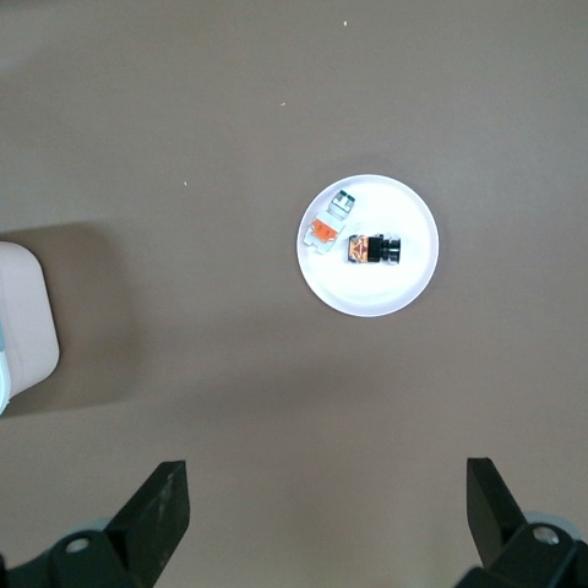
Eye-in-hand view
The width across the white plate works out to 18 cm.
